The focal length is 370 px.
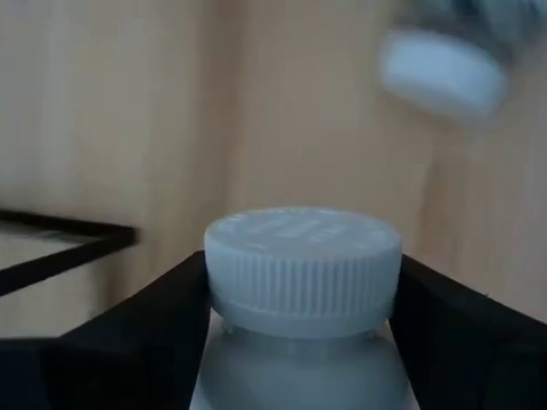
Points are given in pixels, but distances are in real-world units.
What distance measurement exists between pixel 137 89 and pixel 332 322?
21.6 centimetres

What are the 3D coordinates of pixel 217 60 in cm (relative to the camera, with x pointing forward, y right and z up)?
(22.8, -3.5, 8.9)

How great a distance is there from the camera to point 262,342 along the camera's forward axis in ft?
0.28

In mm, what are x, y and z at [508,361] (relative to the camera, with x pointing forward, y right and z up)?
(59, 37, -25)

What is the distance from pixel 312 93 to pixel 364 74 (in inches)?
1.20

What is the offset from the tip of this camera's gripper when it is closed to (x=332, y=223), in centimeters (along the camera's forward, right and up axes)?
(-0.8, 0.8, 1.5)

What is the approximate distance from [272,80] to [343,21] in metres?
0.05

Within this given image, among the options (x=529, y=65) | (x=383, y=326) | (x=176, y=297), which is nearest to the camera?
(x=176, y=297)

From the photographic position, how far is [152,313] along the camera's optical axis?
67mm

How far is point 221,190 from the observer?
234 mm

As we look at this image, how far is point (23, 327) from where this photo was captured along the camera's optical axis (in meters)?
0.22

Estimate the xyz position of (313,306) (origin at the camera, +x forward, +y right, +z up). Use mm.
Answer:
(79, 9, -22)

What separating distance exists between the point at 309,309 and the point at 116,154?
211 mm

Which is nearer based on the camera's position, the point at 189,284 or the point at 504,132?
the point at 189,284

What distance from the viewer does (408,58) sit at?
0.16 metres

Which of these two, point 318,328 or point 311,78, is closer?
point 318,328

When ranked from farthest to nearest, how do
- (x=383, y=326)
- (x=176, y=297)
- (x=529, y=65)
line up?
(x=529, y=65) → (x=383, y=326) → (x=176, y=297)

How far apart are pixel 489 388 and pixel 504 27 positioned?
0.14 metres

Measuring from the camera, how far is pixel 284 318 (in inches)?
3.15

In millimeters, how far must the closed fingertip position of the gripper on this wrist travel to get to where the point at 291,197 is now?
118

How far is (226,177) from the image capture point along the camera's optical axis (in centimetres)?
23.3

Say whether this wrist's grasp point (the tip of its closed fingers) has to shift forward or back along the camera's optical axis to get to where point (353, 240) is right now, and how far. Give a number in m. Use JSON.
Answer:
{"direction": "back", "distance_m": 0.021}

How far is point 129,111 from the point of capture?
243 millimetres

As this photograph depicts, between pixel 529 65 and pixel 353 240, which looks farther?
pixel 529 65

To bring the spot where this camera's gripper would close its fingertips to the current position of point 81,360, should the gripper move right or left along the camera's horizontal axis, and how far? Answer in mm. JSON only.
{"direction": "left", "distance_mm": 30}

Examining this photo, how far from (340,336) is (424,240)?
148 mm

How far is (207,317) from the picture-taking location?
9.5cm
